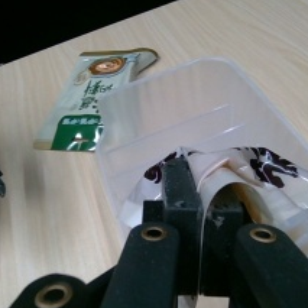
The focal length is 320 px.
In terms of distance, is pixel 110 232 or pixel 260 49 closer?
pixel 110 232

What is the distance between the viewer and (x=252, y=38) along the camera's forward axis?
0.447 meters

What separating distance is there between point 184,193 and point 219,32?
0.438m

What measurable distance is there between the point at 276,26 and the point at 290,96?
14.4 cm

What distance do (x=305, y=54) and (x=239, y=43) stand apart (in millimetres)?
89

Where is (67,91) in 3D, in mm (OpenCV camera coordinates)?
(-119, -86, 436)

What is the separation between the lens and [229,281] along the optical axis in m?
0.075

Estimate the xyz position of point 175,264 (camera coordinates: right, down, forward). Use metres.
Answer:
(0.004, 0.021, 0.060)

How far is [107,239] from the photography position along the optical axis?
29.7 cm

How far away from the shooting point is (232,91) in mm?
287

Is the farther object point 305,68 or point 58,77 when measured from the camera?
point 58,77

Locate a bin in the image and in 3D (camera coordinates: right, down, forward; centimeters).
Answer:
(178, 94), at (2.4, -5.8, 30.7)

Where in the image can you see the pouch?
(278, 175)

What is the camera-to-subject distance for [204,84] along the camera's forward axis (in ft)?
0.997

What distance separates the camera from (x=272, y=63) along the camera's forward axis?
1.339ft

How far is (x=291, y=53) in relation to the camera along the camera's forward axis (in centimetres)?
41.5

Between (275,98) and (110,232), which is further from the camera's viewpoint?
(275,98)

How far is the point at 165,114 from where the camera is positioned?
1.044ft

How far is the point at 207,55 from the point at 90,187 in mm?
246
